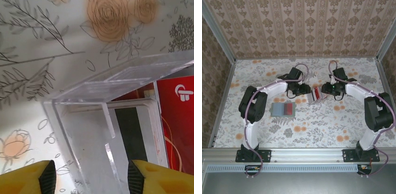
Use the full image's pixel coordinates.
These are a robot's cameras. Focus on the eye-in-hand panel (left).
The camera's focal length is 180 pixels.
My hand camera: how far up or down to the red card seen at [182, 125] from my aim, in millimetres? Digits only. Count up as positive.
8

Camera view: the red card seen at [182, 125] left or right of the gripper?
right

how far is the red card seen at [182, 125] in front of gripper along the direction its pointing
(Unit: millimetres) Digits only.
29

